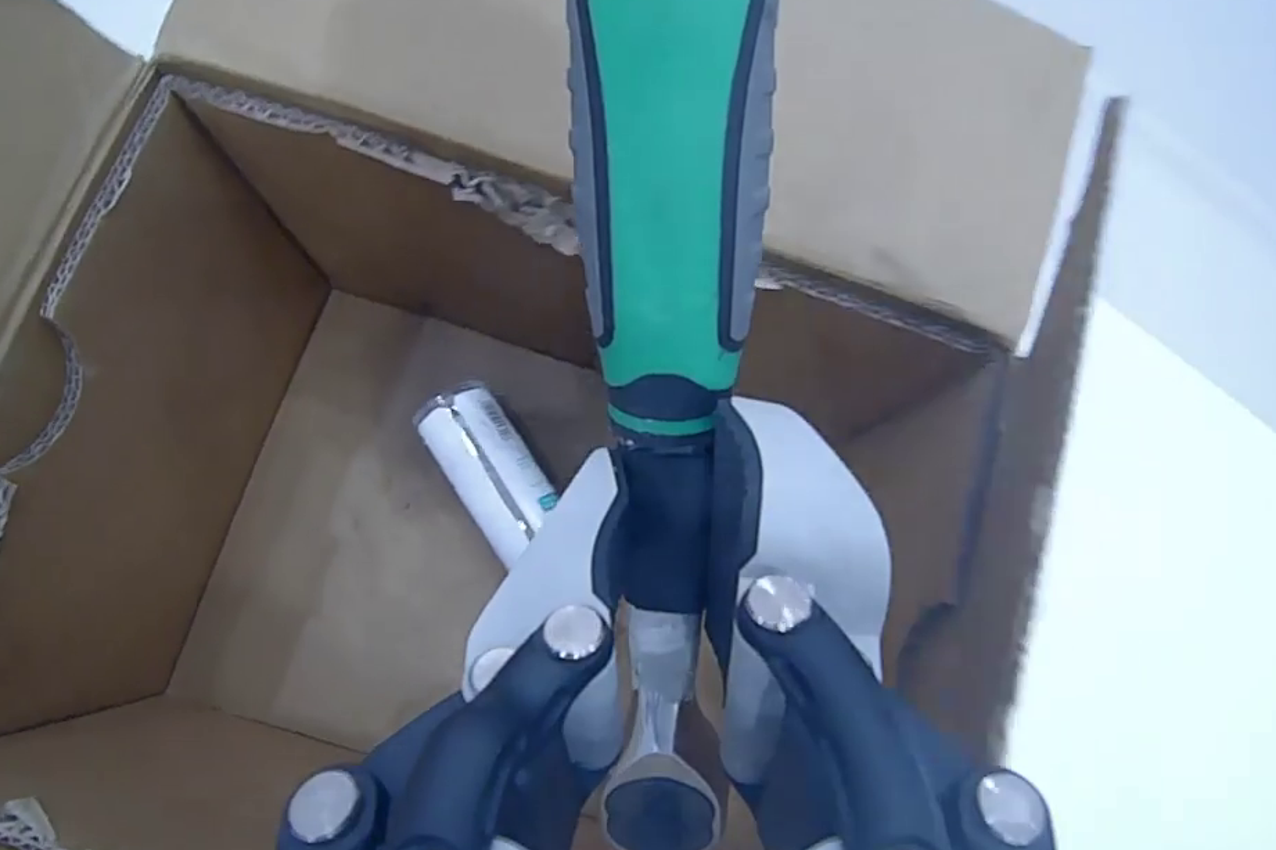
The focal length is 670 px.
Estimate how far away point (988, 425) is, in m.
0.231
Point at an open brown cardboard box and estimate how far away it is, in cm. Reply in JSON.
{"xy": [10, 148], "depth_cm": 19.4}
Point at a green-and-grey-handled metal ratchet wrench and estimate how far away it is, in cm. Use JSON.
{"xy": [669, 148], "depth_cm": 8.7}
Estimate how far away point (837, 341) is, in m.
0.256
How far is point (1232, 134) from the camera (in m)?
1.384
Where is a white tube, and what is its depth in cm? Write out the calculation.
Position in the image: (480, 463)
Edges: (454, 493), (527, 446)
Span in pixels = sqrt((527 - 454)**2 + (493 - 446)**2) = 87 px
Physical span ~ 4.0 cm
Distance = focal length * physical span / span in pixels = 670 * 4.0 / 87 = 30.8 cm
